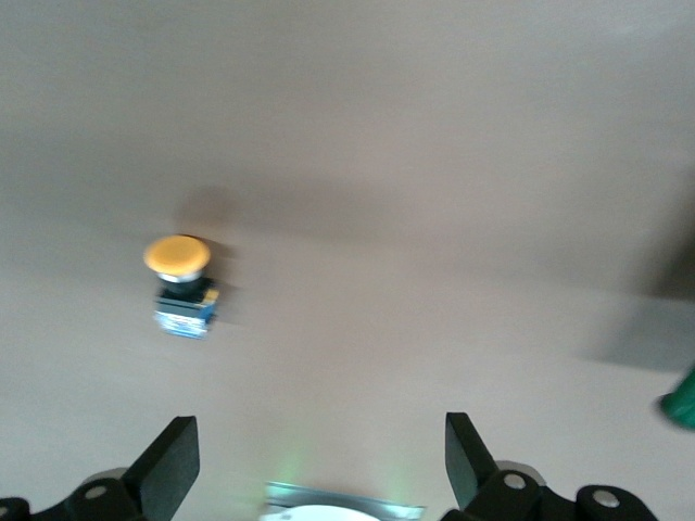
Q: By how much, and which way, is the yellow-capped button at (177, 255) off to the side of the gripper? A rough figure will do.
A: 11 centimetres to the left
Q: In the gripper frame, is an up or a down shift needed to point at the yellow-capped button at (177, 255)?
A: up
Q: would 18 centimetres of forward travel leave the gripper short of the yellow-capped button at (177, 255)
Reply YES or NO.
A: NO
